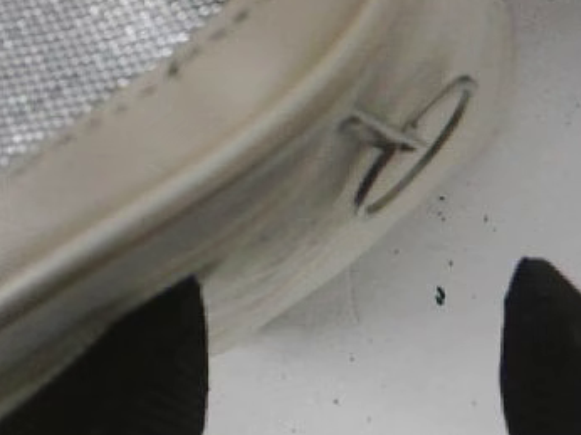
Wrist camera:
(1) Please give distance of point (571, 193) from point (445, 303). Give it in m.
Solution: ~0.040 m
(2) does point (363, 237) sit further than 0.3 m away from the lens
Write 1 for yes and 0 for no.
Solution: 0
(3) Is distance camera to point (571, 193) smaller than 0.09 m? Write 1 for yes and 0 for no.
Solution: 0
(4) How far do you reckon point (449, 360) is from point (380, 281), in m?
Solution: ~0.025 m
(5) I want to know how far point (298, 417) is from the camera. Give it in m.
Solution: ~0.212 m
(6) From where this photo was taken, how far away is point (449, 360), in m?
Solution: ~0.199 m
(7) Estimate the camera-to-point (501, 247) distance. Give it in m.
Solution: ~0.194 m
